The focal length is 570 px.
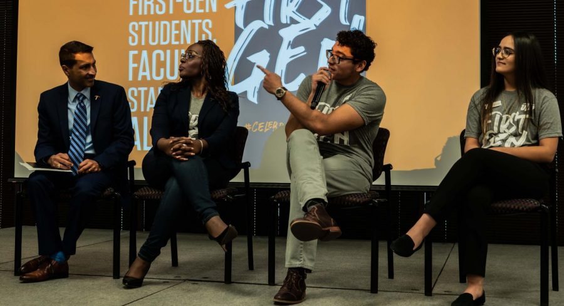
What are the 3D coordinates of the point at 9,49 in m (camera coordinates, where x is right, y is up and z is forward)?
(-2.19, 0.83, 4.60)

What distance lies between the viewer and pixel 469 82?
3445 mm

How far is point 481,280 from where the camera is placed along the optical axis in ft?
6.81

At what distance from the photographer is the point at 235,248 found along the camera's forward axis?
3.50 meters

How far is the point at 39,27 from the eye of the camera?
13.2 feet

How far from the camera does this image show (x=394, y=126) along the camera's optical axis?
355cm

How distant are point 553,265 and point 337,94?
46.6 inches

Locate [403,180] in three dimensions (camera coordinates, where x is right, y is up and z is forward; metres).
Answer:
(0.75, -0.17, 3.54)

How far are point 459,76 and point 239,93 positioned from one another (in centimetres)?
139

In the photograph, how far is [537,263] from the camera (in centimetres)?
303

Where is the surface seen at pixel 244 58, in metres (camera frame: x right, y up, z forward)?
(-0.25, 0.63, 3.79)

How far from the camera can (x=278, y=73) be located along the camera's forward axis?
3.72 meters

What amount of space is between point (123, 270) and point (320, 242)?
4.59ft

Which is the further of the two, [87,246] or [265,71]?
[87,246]

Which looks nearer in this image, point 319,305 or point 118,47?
point 319,305

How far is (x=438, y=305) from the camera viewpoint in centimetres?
209

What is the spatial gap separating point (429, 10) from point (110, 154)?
6.84 ft

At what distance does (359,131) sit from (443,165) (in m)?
1.24

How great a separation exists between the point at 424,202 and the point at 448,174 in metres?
1.66

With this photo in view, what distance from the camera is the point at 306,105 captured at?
92.8 inches

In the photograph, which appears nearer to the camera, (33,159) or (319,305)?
(319,305)
